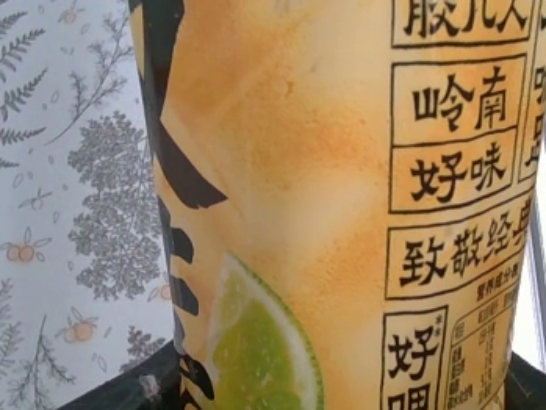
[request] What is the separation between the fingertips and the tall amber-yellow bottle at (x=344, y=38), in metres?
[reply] The tall amber-yellow bottle at (x=344, y=38) is 0.098 metres away.
